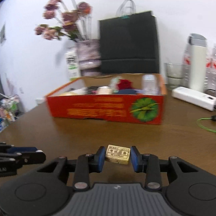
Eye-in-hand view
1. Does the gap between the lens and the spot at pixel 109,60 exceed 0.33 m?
Yep.
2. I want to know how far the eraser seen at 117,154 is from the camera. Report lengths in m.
0.119 m.
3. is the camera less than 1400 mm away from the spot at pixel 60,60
Yep.
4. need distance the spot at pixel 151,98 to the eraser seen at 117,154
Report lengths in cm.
14.8 cm.
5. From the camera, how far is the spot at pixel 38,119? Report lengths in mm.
378 mm.
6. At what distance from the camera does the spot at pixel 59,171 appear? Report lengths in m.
0.065 m.
